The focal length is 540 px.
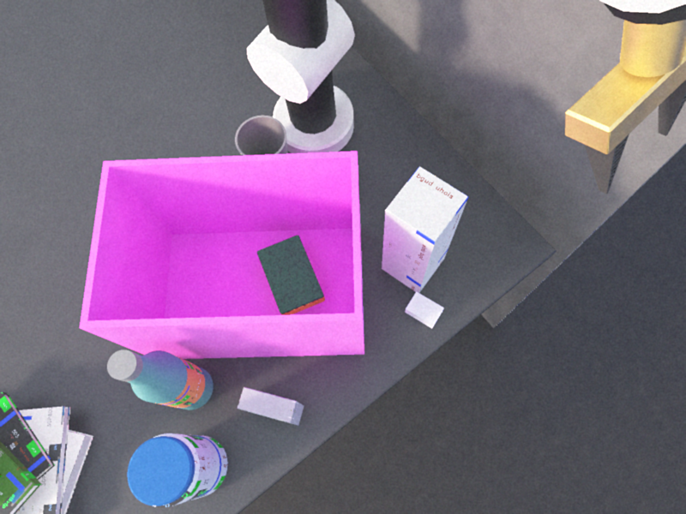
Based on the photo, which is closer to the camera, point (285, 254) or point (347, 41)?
point (347, 41)

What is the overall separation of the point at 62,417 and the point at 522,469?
1195 mm

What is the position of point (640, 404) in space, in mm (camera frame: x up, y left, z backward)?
(-411, -828, -1513)

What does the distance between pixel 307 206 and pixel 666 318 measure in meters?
1.318

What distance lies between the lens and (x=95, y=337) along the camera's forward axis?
31.51 inches

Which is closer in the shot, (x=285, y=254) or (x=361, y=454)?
(x=285, y=254)

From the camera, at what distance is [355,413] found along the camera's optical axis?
0.748 m

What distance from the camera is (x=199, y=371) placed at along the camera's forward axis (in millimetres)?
722

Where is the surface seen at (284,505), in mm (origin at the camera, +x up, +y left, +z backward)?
(-671, 159, -1472)

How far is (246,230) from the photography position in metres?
0.837

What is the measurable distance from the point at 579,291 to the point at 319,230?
1.093 meters

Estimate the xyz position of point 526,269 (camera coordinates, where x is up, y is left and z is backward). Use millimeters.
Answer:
(-18, -271, -804)

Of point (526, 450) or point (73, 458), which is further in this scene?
point (526, 450)

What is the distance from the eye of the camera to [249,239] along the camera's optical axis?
32.96 inches

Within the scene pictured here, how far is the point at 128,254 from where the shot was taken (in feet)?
2.250

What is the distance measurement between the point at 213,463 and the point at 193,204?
33.7 centimetres

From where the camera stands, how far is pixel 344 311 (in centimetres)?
79.3

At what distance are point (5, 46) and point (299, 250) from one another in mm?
690

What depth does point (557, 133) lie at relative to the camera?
805mm

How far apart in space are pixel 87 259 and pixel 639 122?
760 mm

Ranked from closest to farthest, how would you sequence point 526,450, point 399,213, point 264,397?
point 399,213
point 264,397
point 526,450

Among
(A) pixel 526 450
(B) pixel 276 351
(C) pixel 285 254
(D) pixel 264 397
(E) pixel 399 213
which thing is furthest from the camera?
(A) pixel 526 450

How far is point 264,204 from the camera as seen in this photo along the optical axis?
0.747m
